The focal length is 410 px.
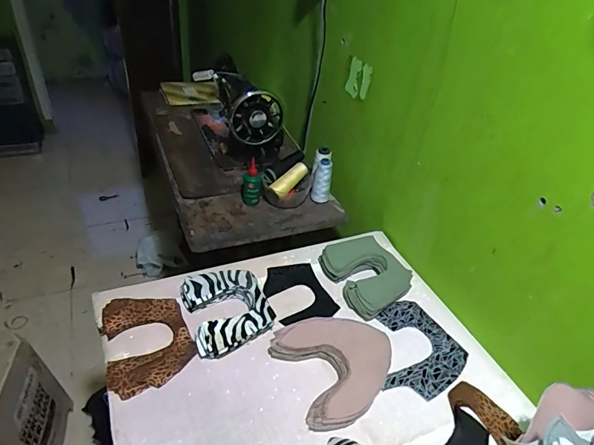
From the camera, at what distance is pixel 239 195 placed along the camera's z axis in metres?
1.01

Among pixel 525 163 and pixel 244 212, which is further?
pixel 244 212

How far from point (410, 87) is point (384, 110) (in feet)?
0.35

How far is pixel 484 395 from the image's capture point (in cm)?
64.6

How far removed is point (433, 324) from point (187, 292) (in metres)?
0.45

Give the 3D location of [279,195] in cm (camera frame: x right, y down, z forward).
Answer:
(-4.1, -6.5, 97.0)

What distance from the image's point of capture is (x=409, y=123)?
809 millimetres

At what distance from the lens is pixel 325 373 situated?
64.6cm

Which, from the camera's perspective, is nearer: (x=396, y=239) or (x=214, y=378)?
(x=214, y=378)

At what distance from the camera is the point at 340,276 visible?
0.81m

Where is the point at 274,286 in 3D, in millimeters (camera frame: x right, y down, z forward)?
(-43, 123, 788)

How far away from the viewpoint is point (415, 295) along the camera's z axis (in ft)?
2.62

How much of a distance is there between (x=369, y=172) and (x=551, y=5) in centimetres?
51.3

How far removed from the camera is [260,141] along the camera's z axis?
103.5 centimetres

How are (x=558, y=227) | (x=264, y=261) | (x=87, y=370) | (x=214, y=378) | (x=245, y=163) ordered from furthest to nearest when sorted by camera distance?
1. (x=87, y=370)
2. (x=245, y=163)
3. (x=264, y=261)
4. (x=214, y=378)
5. (x=558, y=227)

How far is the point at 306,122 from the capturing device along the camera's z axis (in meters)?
1.17

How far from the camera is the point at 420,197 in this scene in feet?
2.67

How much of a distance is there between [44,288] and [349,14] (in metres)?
1.49

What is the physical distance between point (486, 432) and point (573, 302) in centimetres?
22.6

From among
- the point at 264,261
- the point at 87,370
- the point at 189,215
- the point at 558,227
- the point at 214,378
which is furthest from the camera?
the point at 87,370

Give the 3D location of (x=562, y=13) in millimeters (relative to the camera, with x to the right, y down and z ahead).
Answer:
(325, -256, 500)

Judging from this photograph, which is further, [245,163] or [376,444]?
[245,163]

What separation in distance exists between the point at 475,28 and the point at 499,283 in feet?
1.33
